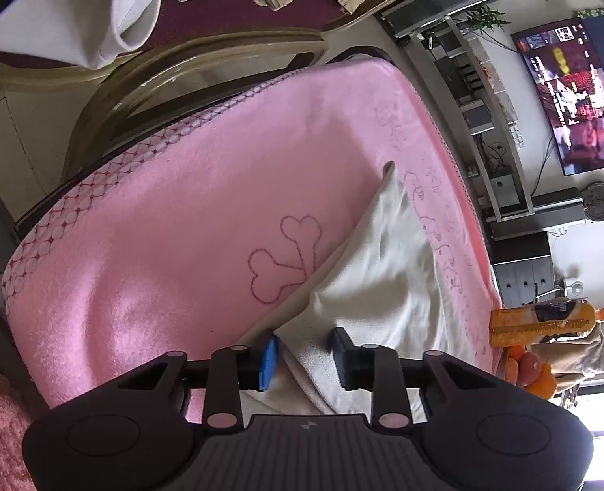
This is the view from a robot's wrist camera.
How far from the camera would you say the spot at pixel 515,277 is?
189.0 cm
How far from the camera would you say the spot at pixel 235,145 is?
17.4 cm
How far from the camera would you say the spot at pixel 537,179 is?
172.1 cm
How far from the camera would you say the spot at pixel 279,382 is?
14.7 cm
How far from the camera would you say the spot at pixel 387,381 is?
7.4 cm
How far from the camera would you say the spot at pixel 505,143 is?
170.1 cm
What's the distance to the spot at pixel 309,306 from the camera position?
16.1 cm
